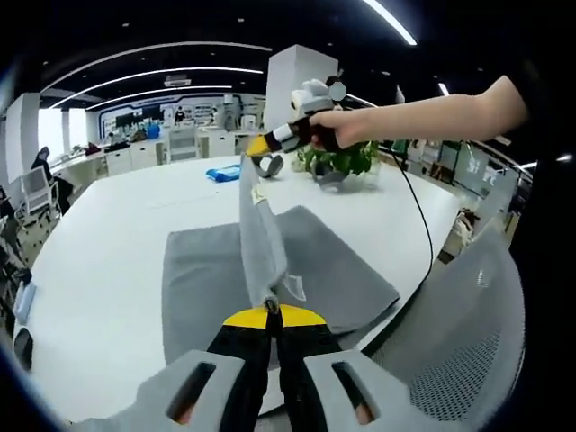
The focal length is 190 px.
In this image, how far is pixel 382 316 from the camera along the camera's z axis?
0.250m

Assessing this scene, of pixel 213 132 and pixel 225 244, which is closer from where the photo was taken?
pixel 225 244

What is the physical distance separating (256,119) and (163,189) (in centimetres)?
348.2

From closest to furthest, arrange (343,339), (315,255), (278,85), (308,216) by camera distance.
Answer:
(343,339) → (315,255) → (308,216) → (278,85)

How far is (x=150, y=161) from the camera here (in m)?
2.114

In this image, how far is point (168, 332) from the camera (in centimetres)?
19.4

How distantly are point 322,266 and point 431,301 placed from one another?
250 mm

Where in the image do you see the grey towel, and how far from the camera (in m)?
(297, 261), 0.359 m

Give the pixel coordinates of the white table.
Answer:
[99, 243]

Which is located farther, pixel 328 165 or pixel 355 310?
pixel 328 165

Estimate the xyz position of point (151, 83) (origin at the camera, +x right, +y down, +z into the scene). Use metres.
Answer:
(-3.958, -4.135, 3.627)

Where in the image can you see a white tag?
(295, 286)

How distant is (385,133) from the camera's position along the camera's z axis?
23.9cm

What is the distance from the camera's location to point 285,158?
1.151 meters

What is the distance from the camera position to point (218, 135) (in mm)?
2574

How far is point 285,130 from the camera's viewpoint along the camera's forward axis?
0.978ft

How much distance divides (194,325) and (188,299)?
49 millimetres

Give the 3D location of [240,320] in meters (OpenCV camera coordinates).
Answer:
(-0.021, 0.052, 0.086)

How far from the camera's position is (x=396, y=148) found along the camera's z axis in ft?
5.485

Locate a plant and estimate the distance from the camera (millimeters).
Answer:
(342, 160), 715 millimeters

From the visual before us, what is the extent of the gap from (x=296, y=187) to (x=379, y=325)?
57.3cm
